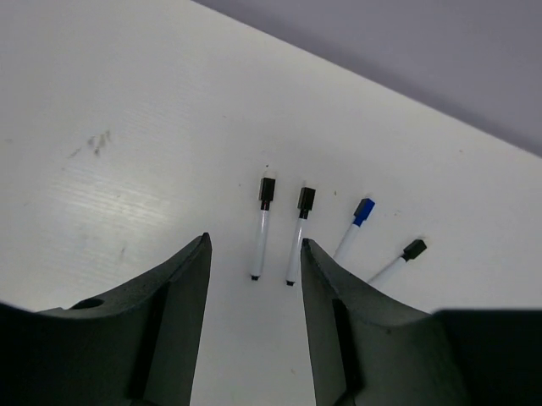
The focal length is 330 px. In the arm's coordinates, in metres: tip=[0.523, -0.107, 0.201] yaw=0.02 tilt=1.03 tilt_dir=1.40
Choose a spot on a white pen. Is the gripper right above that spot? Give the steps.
White pen: pixel (307, 194)
Going straight down, the gripper lands at: (208, 243)
Offset right in the picture ≈ 0.098 m
Offset up in the picture ≈ 0.052 m
Picture right, in the arm's axes = (cos(yaw), sin(yaw)) = (cos(0.02), sin(0.02)) = (1.000, 0.020)
Picture up, in the arm's axes = (-sin(yaw), cos(yaw)) = (-0.020, 1.000)
Move = offset right · picture right + offset up · picture up = 0.098 · (1.000, 0.020) + 0.052 · (-0.020, 1.000) = (0.097, 0.054) m
New position = tip + move = (0.523, -0.107) + (0.097, 0.054) = (0.620, -0.053) m
Distance to move = √(0.097² + 0.054²) = 0.111 m
Lined up (within 0.02 m)? 0.111 ≥ 0.02, so no
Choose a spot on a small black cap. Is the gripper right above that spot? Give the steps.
Small black cap: pixel (417, 247)
Going straight down, the gripper lands at: (208, 243)
Offset right in the picture ≈ 0.234 m
Offset up in the picture ≈ -0.002 m
Picture right, in the arm's axes = (cos(yaw), sin(yaw)) = (cos(0.02), sin(0.02)) = (1.000, 0.020)
Picture up, in the arm's axes = (-sin(yaw), cos(yaw)) = (-0.020, 1.000)
Move = offset right · picture right + offset up · picture up = 0.234 · (1.000, 0.020) + (-0.002) · (-0.020, 1.000) = (0.234, 0.003) m
New position = tip + move = (0.523, -0.107) + (0.234, 0.003) = (0.757, -0.104) m
Distance to move = √(0.234² + 0.003²) = 0.234 m
Lined up (within 0.02 m)? 0.234 ≥ 0.02, so no
